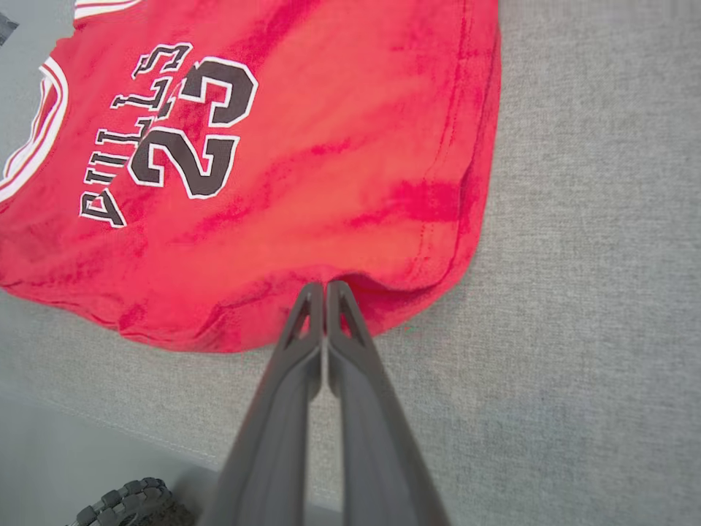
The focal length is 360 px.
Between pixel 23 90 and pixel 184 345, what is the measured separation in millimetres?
391

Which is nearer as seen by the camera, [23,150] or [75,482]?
[23,150]

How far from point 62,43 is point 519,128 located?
16.97 inches

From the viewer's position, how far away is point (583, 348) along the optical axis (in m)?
0.162

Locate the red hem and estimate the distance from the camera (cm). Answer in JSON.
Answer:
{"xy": [413, 277], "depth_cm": 17.2}

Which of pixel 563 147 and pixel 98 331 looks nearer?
pixel 563 147

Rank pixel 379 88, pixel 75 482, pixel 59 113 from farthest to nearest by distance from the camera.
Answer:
pixel 75 482 > pixel 59 113 > pixel 379 88

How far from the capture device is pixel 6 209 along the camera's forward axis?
280 millimetres

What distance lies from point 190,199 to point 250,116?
0.217ft

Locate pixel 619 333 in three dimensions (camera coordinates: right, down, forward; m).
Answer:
(0.111, 0.029, 0.159)

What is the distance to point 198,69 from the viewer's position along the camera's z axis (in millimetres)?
228

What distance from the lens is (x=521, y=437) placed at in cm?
16.6

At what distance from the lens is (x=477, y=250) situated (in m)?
0.178

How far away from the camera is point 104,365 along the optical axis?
0.804 ft

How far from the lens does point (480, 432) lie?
0.171 meters

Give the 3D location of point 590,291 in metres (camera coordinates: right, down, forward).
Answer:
(0.102, 0.012, 0.163)

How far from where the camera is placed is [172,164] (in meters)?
0.235

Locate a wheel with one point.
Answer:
[128,504]

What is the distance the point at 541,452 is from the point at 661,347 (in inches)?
2.55
